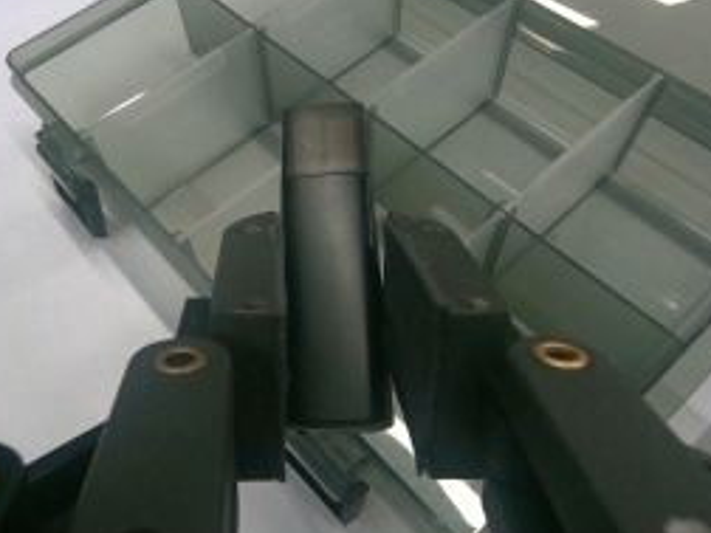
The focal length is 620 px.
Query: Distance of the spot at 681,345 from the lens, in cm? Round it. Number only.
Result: 13
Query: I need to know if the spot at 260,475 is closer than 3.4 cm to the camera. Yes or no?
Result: No.
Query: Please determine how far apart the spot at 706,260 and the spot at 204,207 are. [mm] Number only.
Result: 153
